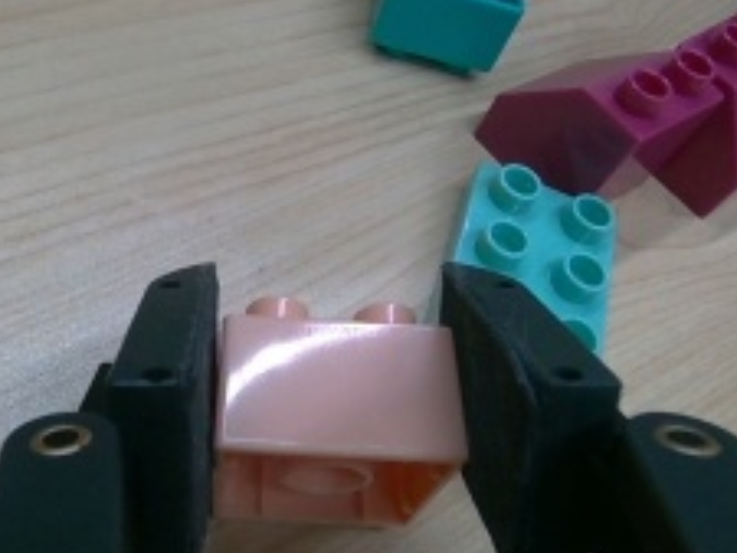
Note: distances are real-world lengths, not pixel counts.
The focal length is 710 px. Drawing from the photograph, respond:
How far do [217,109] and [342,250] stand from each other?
0.044m

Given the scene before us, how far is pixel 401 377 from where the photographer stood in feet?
0.304

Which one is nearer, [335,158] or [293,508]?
[293,508]

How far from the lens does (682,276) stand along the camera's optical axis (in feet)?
0.566

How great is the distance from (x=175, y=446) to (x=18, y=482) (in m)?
0.017

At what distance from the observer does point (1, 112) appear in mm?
138

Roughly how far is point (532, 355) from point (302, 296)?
2.54 inches

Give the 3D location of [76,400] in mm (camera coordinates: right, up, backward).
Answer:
(-48, -21, -112)

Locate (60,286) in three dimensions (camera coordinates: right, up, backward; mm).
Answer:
(-56, -2, -122)

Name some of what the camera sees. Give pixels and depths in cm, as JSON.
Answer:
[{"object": "pink brick", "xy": [335, 404], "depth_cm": 8.8}, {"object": "turquoise brick", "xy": [538, 240], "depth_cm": 15.0}, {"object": "small teal brick", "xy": [450, 4], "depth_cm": 16.9}]

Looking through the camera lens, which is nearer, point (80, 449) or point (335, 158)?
point (80, 449)

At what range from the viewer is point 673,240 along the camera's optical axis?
0.178 m

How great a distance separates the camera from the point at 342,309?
13.8cm

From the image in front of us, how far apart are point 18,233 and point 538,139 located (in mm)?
111

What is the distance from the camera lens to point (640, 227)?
0.177 metres

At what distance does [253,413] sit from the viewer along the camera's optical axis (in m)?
0.085

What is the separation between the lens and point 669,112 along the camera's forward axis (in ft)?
0.505

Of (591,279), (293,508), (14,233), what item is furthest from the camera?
(591,279)
